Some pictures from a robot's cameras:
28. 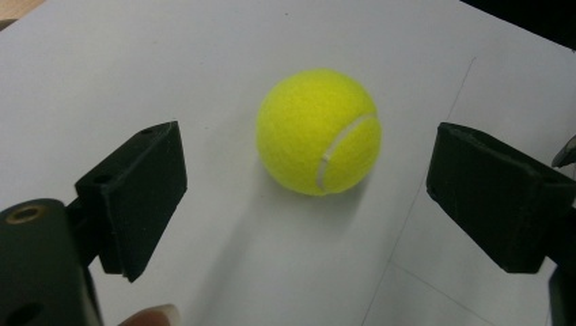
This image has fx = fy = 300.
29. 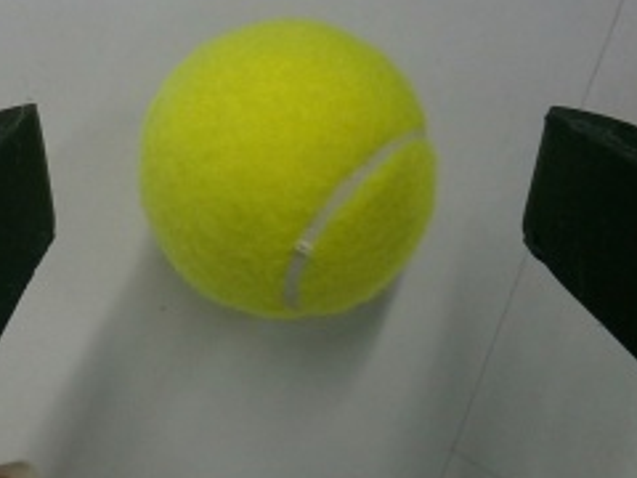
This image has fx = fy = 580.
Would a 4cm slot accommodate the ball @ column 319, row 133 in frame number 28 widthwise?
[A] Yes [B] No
B
